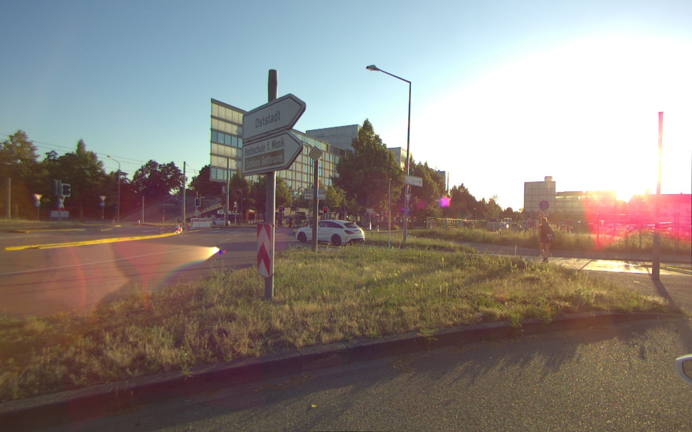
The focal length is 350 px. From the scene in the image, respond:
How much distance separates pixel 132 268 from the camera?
29.2 ft

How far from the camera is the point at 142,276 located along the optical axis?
7.83 m

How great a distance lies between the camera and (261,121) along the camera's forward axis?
207 inches

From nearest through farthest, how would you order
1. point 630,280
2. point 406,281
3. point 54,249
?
point 406,281, point 630,280, point 54,249

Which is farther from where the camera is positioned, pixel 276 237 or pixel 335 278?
pixel 276 237

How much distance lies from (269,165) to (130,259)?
7.26 meters

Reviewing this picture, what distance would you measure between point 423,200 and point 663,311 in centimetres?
5969

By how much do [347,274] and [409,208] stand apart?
59.4m

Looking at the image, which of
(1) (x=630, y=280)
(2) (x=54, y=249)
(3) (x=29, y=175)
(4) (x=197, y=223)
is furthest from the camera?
(3) (x=29, y=175)

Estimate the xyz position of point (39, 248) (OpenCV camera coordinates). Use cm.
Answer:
(-995, 91, 1141)

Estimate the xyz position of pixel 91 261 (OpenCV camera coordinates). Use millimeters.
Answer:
(-6864, 1112, 9451)

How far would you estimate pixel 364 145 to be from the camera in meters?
48.4

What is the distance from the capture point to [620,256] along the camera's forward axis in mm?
16566

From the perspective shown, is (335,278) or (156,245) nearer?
(335,278)

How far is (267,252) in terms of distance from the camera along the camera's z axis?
5283mm

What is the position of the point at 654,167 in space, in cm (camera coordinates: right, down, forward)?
(876, -141, 1015)

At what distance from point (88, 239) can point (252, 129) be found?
1284 cm

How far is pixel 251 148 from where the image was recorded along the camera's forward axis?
17.9 ft

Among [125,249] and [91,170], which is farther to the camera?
[91,170]

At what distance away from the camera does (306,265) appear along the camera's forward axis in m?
8.17

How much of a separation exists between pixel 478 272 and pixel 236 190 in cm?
7397

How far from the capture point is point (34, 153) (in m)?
56.3

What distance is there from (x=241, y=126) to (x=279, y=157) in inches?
50.0
